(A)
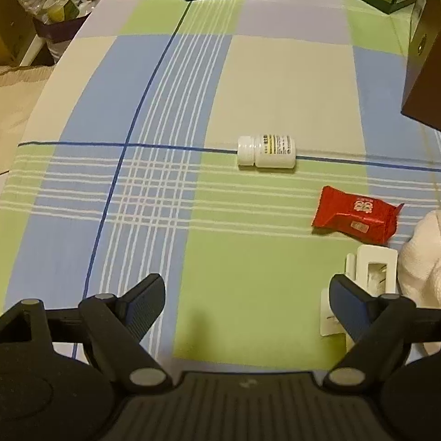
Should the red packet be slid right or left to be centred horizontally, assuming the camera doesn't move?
left
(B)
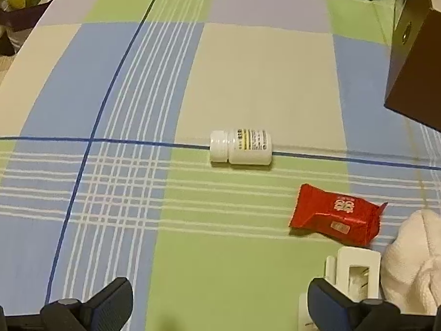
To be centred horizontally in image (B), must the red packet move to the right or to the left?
left
